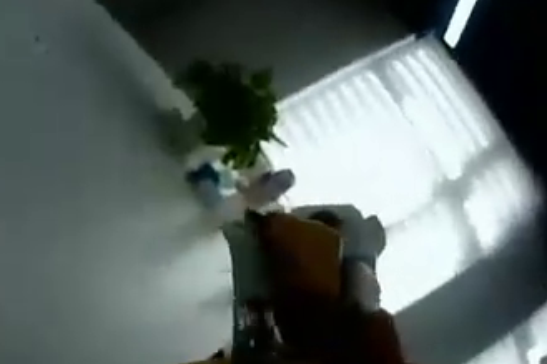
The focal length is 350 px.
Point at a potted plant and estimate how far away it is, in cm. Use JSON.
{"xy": [235, 100], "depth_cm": 107.6}
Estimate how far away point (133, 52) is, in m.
1.157
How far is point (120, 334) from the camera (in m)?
0.370
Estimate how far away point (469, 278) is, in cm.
216.6
